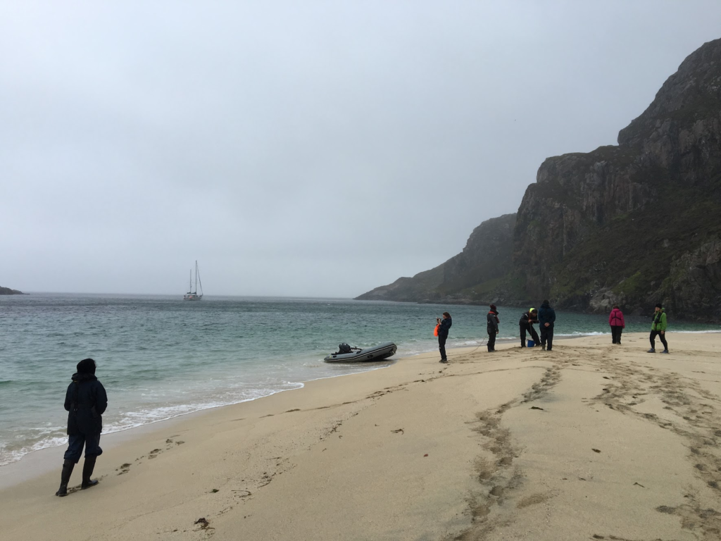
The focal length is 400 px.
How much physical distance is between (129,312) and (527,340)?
222ft

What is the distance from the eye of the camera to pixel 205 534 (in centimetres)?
386

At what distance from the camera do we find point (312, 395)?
11633 mm

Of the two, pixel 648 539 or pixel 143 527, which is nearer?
pixel 648 539

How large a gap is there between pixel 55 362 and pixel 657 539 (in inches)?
907

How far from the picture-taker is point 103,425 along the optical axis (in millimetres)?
9352

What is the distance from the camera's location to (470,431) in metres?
5.92

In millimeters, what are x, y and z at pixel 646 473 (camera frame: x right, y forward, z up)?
(3001, 4195, -2130)

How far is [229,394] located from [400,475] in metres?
9.29

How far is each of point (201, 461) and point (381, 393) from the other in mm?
5062

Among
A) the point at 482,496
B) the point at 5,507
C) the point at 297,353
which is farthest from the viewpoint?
the point at 297,353

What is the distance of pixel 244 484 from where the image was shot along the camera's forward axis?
16.6ft

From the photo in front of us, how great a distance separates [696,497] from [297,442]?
5.13 metres

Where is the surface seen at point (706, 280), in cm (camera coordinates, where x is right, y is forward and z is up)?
(5174, 5981, -153)

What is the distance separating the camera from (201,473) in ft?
18.9

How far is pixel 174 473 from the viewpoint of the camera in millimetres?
5949

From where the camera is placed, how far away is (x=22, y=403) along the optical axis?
1130 cm

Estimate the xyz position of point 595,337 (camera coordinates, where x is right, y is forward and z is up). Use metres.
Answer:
(15.14, 25.80, -4.34)

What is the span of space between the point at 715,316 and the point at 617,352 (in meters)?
57.2

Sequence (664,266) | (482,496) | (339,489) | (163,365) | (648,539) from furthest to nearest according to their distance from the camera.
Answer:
(664,266) → (163,365) → (339,489) → (482,496) → (648,539)

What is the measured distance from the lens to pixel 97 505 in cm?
510

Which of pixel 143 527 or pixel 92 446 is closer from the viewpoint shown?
pixel 143 527

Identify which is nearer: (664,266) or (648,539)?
(648,539)
